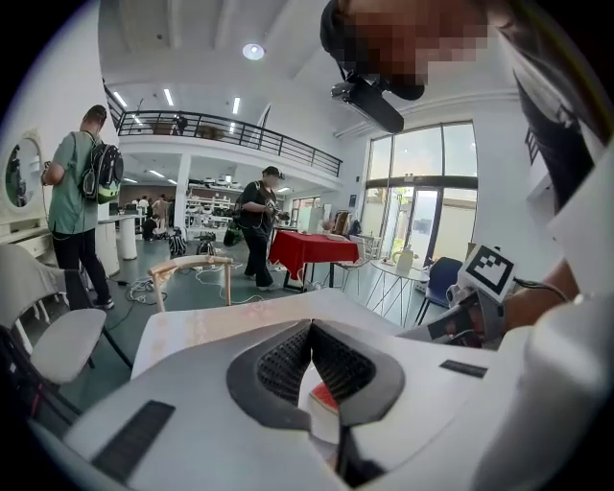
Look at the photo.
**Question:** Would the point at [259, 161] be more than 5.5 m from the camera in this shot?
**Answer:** Nope.

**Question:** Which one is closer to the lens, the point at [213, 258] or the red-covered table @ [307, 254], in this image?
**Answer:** point at [213, 258]

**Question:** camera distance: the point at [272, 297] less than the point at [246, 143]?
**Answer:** Yep.

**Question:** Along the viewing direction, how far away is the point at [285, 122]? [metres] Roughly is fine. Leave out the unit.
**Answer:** 4.2

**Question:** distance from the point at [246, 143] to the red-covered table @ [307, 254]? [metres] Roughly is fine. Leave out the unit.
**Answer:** 4.7

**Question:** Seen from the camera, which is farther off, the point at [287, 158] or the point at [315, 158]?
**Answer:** point at [315, 158]

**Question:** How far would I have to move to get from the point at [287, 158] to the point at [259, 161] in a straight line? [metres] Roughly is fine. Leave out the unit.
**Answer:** 0.9

